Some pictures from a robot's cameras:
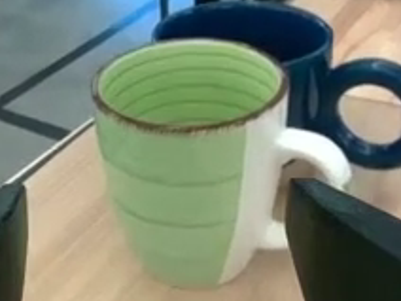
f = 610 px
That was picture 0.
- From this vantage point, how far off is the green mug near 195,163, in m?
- 0.26 m
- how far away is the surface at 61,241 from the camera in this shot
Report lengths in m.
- 0.35 m
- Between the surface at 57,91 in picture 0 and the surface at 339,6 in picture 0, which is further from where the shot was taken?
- The surface at 57,91 in picture 0
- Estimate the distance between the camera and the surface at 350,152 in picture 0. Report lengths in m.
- 0.38 m
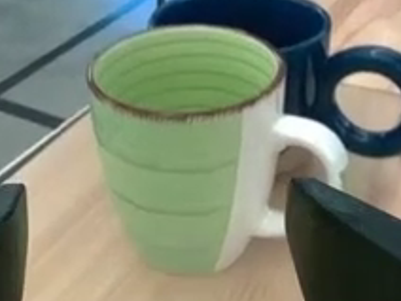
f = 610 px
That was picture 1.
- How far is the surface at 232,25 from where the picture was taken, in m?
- 0.41 m
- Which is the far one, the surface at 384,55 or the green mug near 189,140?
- The surface at 384,55
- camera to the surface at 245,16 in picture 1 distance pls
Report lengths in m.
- 0.41 m
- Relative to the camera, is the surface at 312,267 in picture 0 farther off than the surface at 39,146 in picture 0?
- No
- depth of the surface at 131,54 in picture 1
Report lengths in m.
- 0.30 m
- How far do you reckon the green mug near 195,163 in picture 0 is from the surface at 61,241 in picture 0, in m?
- 0.13 m
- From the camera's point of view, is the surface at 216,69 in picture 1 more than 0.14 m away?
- Yes
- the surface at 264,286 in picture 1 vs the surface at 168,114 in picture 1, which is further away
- The surface at 264,286 in picture 1
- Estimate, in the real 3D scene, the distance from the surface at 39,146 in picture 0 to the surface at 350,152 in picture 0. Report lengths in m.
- 1.86 m
